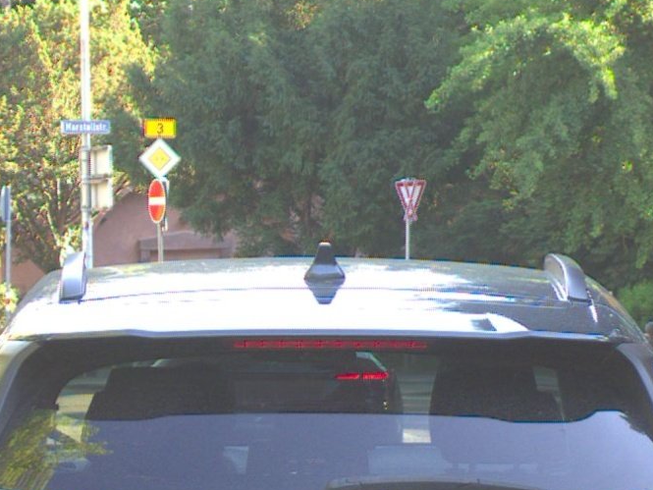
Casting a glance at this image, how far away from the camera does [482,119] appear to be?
60223 millimetres

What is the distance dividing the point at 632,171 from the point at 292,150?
6.24 metres

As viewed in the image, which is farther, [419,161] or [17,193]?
[17,193]

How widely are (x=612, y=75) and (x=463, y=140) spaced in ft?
11.3

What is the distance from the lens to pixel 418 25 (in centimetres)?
5898

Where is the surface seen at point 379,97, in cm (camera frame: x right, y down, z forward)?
(93, -256, 5915)

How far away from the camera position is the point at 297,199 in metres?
61.4

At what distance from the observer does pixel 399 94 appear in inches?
2321

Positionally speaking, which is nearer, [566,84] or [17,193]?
[566,84]

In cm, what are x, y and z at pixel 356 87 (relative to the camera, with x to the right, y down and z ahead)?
(55, -281, 6047)

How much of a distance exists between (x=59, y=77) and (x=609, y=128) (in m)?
11.8

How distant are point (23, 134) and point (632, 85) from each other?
45.4ft

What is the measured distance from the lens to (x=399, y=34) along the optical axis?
59.3 m

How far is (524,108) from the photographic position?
59184 millimetres

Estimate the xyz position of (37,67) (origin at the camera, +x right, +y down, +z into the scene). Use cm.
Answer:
(-582, -356, 6798)

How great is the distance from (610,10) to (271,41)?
6285mm

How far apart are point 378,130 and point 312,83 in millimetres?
1450

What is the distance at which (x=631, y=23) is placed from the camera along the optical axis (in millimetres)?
56084

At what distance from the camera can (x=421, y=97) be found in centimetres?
5896

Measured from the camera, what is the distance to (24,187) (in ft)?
219
